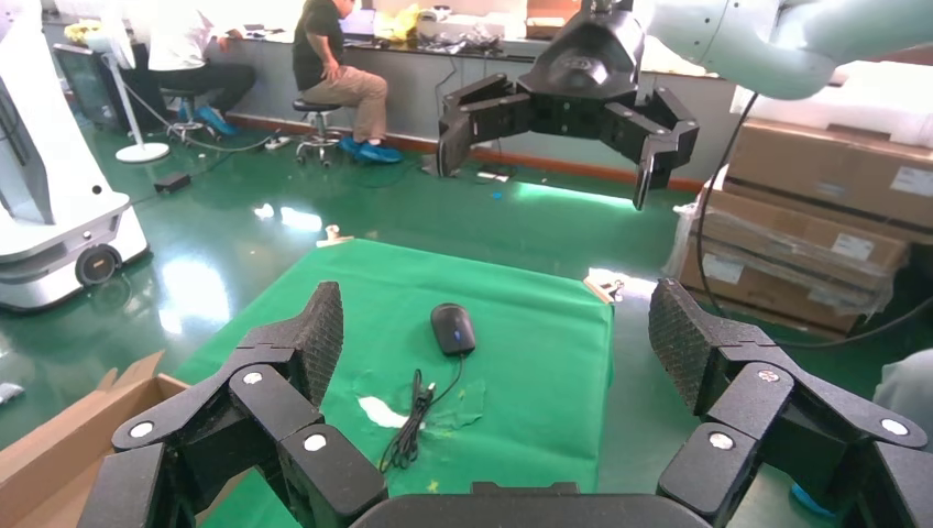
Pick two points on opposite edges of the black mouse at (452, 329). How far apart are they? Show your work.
Real span ~ 6.0 cm
Endpoints: (434, 336), (472, 323)
Apparent span = sqrt((472 - 434)**2 + (336 - 323)**2) = 40 px
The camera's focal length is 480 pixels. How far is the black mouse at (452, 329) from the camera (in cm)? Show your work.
Distance = focal length * real span / apparent span = 480 * 6.0 / 40 = 72.0 cm
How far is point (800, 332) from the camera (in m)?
1.842
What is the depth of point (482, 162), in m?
3.412
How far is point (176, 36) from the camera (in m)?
3.199
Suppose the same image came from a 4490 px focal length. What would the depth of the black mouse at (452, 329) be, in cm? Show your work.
Distance = focal length * real span / apparent span = 4490 * 6.0 / 40 = 673.5 cm
